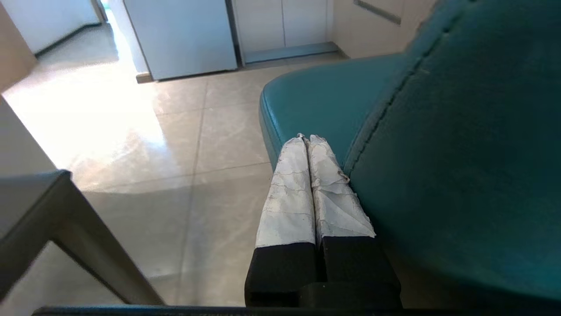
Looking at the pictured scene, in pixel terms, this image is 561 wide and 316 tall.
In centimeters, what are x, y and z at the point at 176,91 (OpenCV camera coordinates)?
(-70.4, -48.4, 193.0)

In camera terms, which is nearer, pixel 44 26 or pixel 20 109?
pixel 20 109

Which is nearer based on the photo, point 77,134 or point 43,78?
point 77,134

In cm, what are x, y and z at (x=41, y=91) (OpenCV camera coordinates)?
(-183.2, -54.4, 216.3)

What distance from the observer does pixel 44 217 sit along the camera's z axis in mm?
330

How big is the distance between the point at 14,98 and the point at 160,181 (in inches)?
71.48

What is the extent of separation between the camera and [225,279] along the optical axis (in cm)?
84.5

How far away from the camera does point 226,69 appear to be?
212.0 centimetres

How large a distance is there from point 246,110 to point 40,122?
4.292 ft

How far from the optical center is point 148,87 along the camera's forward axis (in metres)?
2.04

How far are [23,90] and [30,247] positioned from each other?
2.69 metres

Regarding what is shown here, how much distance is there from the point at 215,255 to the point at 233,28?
172.5 centimetres

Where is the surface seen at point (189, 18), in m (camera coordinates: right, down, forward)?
(-0.604, -0.958, 1.878)

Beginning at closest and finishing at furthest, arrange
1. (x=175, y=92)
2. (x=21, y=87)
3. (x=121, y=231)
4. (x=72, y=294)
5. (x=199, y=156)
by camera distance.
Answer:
(x=72, y=294) < (x=121, y=231) < (x=199, y=156) < (x=175, y=92) < (x=21, y=87)

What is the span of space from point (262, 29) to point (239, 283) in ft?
6.01

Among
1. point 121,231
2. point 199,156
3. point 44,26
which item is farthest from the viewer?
point 44,26

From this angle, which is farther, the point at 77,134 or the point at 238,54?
the point at 238,54

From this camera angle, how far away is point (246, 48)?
84.58 inches

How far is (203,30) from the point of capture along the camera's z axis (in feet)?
6.35

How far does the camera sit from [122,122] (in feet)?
5.43

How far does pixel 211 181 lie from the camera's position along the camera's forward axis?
1191 mm

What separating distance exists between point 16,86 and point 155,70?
1.31 m

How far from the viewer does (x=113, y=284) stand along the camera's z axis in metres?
0.46
